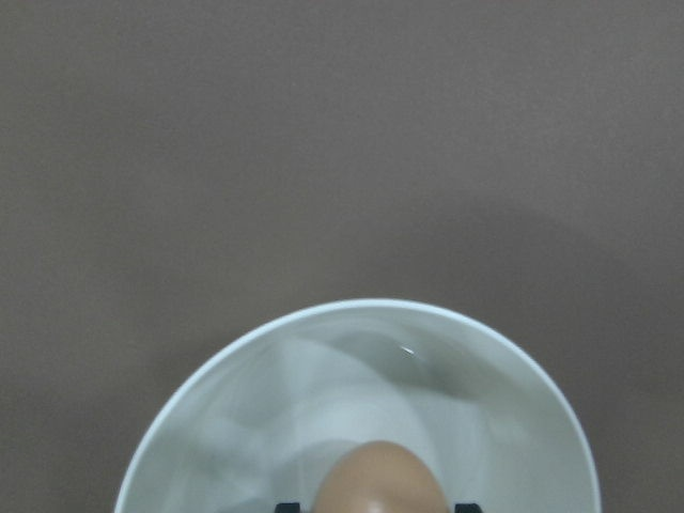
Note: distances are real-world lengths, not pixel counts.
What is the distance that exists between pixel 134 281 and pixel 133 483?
0.063 metres

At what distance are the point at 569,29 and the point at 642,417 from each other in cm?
13.8

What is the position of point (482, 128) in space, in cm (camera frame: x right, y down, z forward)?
(4.7, -4.4, 16.6)

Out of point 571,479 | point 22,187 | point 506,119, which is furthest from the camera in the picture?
point 506,119

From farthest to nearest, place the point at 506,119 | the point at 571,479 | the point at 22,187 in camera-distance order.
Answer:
the point at 506,119
the point at 22,187
the point at 571,479

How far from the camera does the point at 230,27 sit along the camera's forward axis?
0.154 m

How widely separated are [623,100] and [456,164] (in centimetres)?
6.5

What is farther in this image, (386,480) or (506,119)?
(506,119)

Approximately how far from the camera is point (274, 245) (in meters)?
0.157

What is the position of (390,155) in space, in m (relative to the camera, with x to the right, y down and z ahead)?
(0.016, -0.034, 0.162)

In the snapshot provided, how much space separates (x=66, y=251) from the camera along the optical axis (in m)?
0.149

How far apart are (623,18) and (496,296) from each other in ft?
0.350

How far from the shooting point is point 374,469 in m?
0.134

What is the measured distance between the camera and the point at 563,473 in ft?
0.420

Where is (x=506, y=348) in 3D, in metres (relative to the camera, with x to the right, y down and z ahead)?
(0.040, 0.022, 0.121)

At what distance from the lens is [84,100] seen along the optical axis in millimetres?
148

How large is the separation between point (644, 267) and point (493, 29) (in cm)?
9.8

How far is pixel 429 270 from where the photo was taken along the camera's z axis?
16.4 centimetres

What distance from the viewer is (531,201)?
0.553 ft

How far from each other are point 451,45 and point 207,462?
15.1cm

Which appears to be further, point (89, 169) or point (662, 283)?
point (662, 283)

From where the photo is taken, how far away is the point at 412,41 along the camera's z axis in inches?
6.37

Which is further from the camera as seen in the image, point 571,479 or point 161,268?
point 161,268
